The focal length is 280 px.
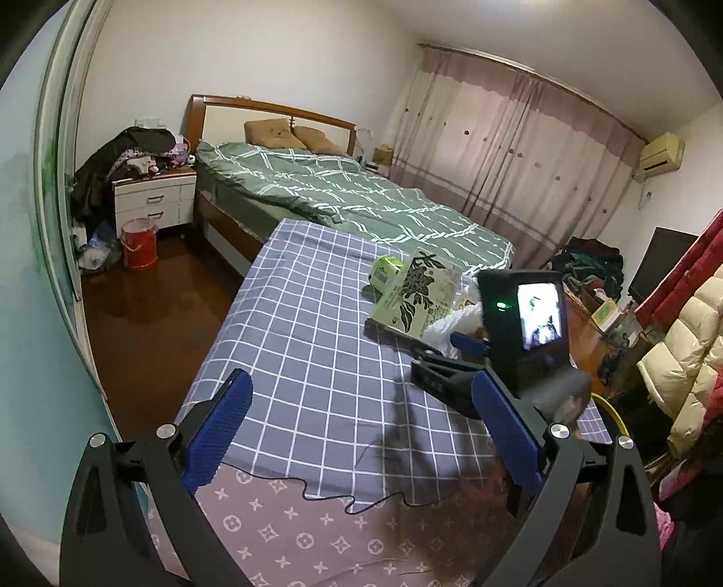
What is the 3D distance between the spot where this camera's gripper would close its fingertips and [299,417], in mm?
130

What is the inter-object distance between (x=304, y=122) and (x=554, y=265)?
2.684 m

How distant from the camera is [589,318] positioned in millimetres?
1424

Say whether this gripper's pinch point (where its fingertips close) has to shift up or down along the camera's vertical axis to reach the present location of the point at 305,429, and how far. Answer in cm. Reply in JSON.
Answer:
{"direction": "down", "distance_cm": 8.0}

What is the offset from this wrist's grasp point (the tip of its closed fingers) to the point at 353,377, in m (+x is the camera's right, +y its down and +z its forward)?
(-0.005, 0.050, 0.154)

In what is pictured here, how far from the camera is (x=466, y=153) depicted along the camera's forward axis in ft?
9.090

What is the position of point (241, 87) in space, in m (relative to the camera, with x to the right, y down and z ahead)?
(-0.940, -1.684, 1.607)

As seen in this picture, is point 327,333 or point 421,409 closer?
point 421,409

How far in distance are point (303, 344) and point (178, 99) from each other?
2163mm

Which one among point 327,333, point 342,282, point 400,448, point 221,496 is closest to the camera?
point 221,496

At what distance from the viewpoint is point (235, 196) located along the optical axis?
1321mm

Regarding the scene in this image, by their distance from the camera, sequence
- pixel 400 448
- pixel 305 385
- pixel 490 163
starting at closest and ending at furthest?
pixel 400 448, pixel 305 385, pixel 490 163

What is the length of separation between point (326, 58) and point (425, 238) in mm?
2202

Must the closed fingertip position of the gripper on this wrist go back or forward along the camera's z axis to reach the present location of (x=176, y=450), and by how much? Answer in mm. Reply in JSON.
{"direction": "back", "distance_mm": 72}

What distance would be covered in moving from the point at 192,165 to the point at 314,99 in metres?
1.415

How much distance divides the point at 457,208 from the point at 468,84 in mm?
1649

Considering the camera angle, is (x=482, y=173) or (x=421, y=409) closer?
(x=421, y=409)

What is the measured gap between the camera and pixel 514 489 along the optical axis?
0.531ft

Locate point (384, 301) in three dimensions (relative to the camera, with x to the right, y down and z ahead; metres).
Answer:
(0.033, 0.005, 0.348)

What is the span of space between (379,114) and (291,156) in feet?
6.042

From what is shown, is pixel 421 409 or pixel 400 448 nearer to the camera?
pixel 400 448

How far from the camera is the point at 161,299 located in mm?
1202

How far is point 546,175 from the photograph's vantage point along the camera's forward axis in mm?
2315

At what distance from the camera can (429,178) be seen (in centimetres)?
310.4

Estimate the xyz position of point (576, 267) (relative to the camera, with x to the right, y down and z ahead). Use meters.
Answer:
(1.868, -0.252, 1.836)

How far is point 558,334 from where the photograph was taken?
0.557ft

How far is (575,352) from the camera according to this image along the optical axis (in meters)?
0.936
